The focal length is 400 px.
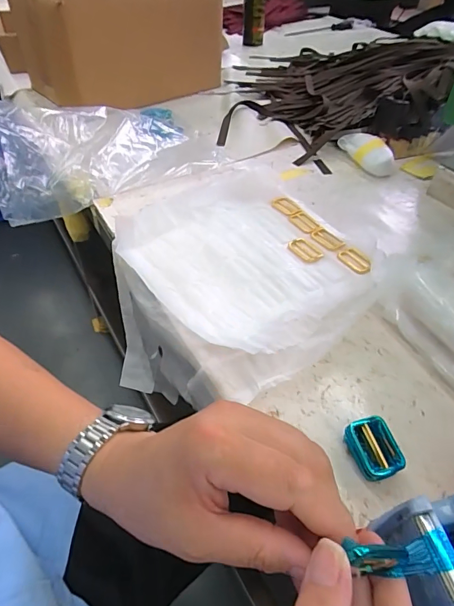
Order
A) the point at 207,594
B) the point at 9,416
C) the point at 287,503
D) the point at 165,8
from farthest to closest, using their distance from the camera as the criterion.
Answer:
the point at 207,594 → the point at 165,8 → the point at 9,416 → the point at 287,503

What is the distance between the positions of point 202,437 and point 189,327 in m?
0.208

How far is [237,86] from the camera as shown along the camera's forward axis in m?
0.945

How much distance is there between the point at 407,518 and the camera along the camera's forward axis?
22.2 cm

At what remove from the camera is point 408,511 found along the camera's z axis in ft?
0.729

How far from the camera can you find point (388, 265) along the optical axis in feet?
1.469

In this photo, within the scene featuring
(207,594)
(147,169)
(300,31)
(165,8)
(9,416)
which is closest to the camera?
(9,416)

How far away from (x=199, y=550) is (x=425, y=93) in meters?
0.778

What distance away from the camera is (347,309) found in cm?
42.3

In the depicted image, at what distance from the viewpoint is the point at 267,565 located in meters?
0.199

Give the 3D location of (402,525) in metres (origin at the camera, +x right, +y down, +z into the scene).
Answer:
(0.098, 0.123, 0.223)

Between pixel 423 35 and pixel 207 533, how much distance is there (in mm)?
1180

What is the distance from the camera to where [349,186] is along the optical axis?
65.8 centimetres

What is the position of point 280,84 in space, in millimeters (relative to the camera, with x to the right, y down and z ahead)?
(134, -551, 999)

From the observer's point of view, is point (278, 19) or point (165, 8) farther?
point (278, 19)

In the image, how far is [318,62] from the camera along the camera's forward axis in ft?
3.504

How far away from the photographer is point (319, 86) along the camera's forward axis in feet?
3.012

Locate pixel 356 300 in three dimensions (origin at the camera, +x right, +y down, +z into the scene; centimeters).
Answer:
(13.9, -0.3, 42.9)

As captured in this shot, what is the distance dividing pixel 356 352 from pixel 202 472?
25.6 centimetres

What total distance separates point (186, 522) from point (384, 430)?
0.183 m

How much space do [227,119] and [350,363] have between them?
607mm

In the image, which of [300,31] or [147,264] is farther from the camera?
[300,31]

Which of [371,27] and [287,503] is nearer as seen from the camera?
[287,503]
